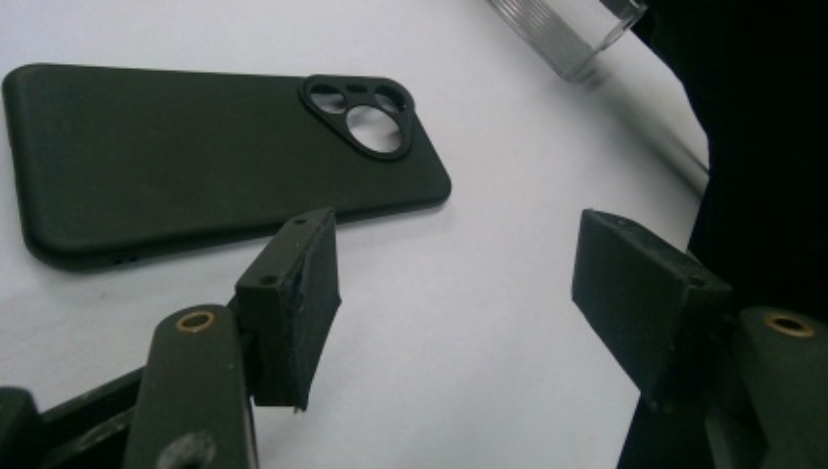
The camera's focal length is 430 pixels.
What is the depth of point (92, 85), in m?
0.150
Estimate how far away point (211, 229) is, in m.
0.147
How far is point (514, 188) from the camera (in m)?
0.254
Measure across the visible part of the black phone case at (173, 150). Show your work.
Physical size ≈ 15.8 cm
Endpoints: (16, 173), (414, 116)
Apparent size = √((414 − 16)² + (173 − 116)²) = 402 px
